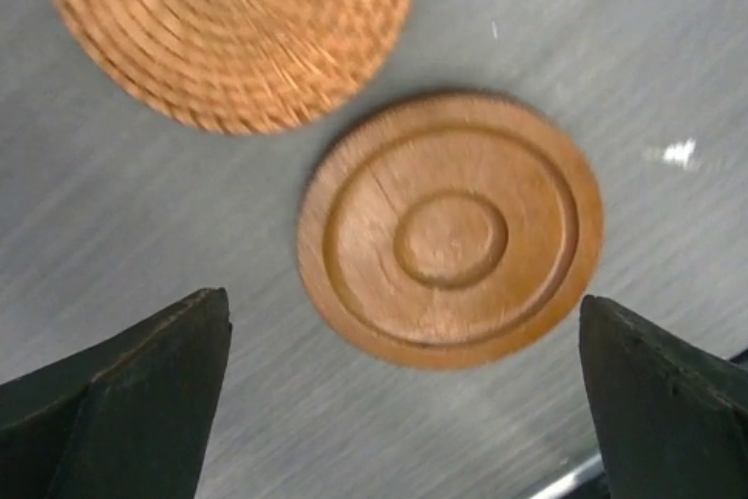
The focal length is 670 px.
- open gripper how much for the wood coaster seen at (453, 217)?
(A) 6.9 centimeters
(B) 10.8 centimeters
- B
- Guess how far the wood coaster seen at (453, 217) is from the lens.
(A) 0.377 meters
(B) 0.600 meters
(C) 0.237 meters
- C
